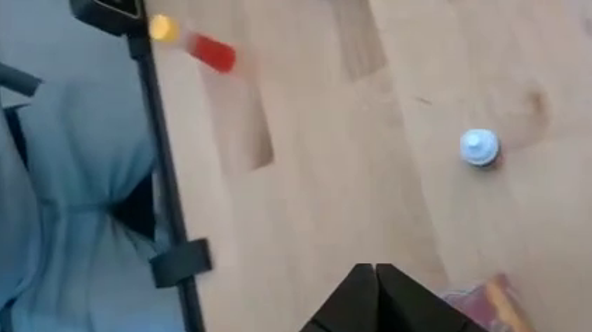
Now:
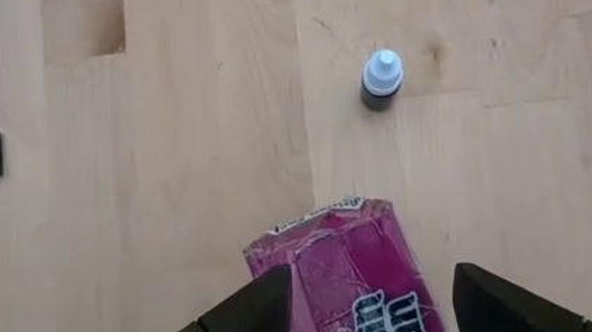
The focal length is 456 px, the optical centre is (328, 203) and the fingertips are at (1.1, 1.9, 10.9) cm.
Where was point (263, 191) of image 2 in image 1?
[395, 256]
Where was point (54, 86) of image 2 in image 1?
[233, 197]
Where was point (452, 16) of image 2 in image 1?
[548, 60]
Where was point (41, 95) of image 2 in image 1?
[226, 206]
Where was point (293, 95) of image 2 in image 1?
[410, 171]
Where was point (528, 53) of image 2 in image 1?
out of view
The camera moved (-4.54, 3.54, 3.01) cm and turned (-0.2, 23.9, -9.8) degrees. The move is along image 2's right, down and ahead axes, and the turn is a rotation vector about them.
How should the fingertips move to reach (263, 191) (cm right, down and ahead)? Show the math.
Same point in image 1: (395, 256)
Lens distortion: small
Corrected for the turn = (395, 256) rotated by (0.2, -23.9, 9.8) degrees = (192, 250)
Parallax in x = 192 - 263 = -71 px
Pixels from centre = 192 - 328 = -136 px
Depth = (focal length * move right - pixels from centre * move ahead) / parallax = (456 * (-4.54) - (-136) * 3.01) / (-71) = (-2070.24 - (-409.36)) / (-71) = -1660.88 / (-71) = 23.4 cm
Right of the camera = (x - centre x) * depth / focal length = (263 - 328) * 23.4 / 456 = -3.3 cm
Down from the camera = (y - centre y) * depth / focal length = (191 - 203) * 23.4 / 456 = -0.6 cm
Offset = (right, down, depth) - fingertips = (-3.3, -0.6, 23.4) - (1.1, 1.9, 10.9) = (-4.4, -2.5, 12.5) cm
Would the fingertips close on that exact spot? no
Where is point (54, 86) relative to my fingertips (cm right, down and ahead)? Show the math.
Same point in image 1: (233, 197)
Lens distortion: small
Corrected for the turn = (233, 197) rotated by (0.2, -23.9, 9.8) degrees = (5, 156)
Parallax in y = 156 - 86 = 70 px
Pixels from centre = 156 - 203 = -47 px
Depth = (focal length * move down - pixels from centre * move ahead) / parallax = (456 * 3.54 - (-47) * 3.01) / 70 = (1614.24 - (-141.47)) / 70 = 1755.71 / 70 = 25.1 cm
Right of the camera: about -15.3 cm
Down from the camera: about -6.5 cm
Offset = (right, down, depth) - fingertips = (-15.3, -6.5, 25.1) - (1.1, 1.9, 10.9) = (-16.4, -8.4, 14.2) cm
Would the fingertips close on that exact spot? no
